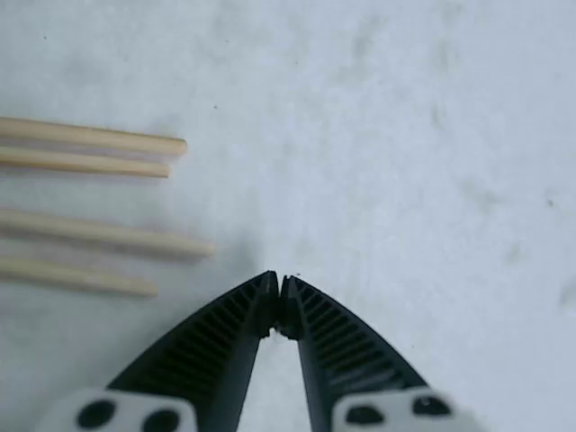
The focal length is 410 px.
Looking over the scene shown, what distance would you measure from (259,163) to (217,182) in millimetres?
17

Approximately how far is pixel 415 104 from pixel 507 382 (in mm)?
124

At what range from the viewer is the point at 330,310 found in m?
0.11

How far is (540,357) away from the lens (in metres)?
0.18

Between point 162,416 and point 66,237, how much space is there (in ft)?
0.25

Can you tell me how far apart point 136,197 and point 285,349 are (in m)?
0.07

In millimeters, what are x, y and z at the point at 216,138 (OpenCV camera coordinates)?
(-23, -25, 142)

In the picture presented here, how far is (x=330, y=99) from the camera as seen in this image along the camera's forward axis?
6.12 inches

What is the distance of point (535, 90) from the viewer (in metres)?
0.18

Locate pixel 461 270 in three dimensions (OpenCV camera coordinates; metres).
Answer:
(0.074, 0.025, 0.169)

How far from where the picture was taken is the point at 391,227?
0.16 metres

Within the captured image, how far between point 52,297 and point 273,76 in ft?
0.34

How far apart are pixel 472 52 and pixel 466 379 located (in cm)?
13.7

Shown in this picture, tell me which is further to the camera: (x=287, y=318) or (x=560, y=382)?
(x=560, y=382)

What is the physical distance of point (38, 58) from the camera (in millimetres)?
127

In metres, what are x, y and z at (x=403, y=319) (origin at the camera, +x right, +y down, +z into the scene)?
(0.047, 0.043, 0.160)

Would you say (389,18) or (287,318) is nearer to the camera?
(287,318)

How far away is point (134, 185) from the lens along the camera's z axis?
5.25 inches

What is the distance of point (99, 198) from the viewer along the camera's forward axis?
0.427 ft

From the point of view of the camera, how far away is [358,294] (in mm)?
156
